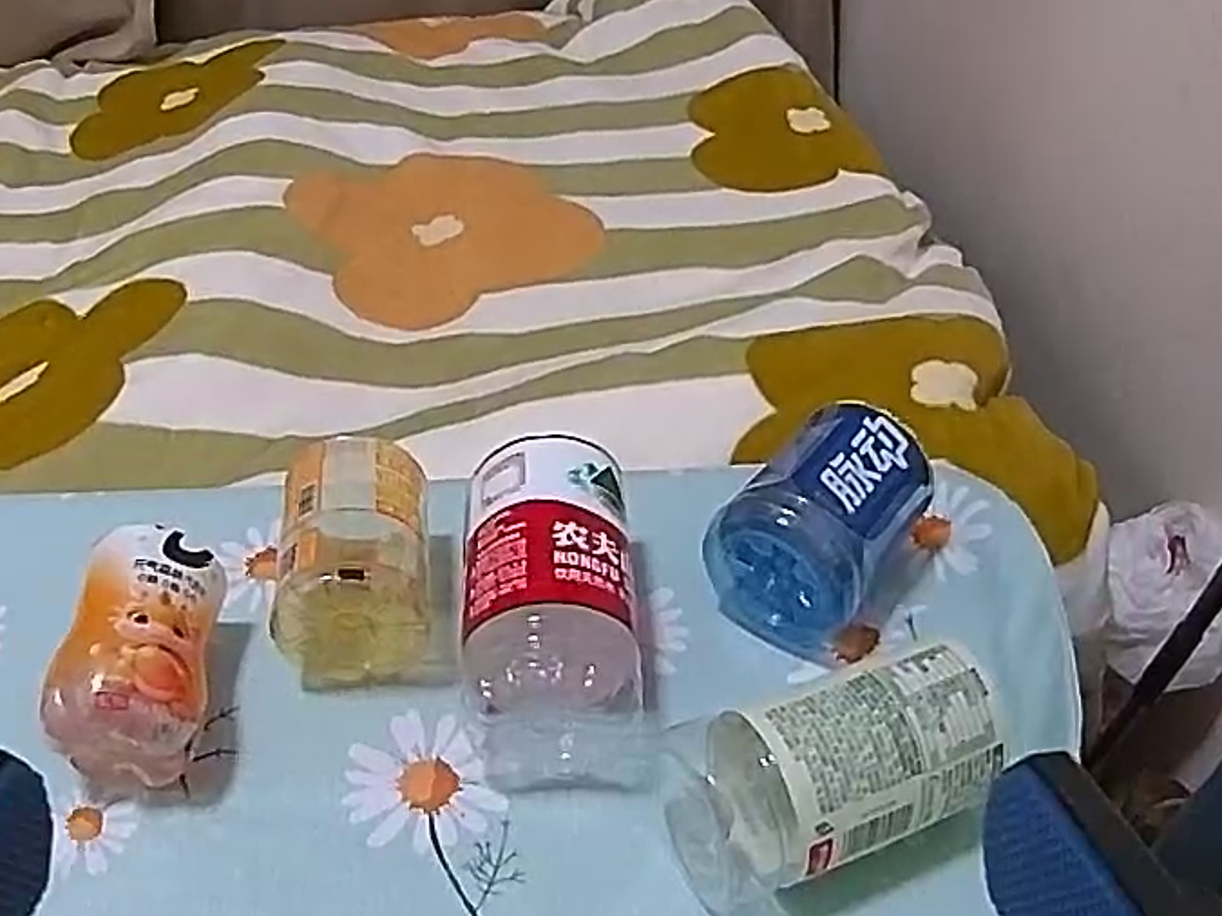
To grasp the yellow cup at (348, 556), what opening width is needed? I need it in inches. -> The yellow cup at (348, 556): about 2.2 inches.
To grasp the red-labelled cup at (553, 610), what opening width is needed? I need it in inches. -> The red-labelled cup at (553, 610): about 2.4 inches.
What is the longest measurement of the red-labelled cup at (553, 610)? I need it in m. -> 0.134 meters.
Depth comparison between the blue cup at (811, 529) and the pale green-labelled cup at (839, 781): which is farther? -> The blue cup is further.
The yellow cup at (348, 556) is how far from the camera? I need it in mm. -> Roughly 400 millimeters.
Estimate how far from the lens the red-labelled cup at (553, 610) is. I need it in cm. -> That's 37.3 centimeters.
